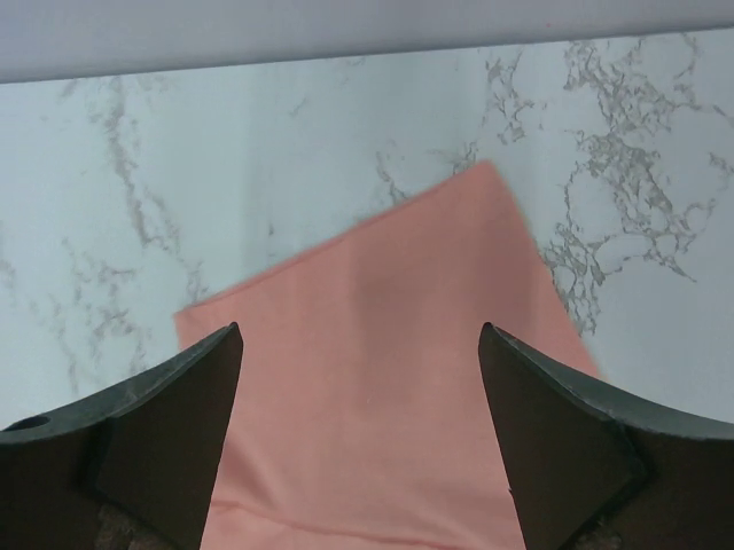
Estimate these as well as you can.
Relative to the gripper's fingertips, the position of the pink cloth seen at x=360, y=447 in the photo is lower.
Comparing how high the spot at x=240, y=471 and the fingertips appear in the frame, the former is lower.
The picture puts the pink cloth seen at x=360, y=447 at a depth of 21.7 cm.
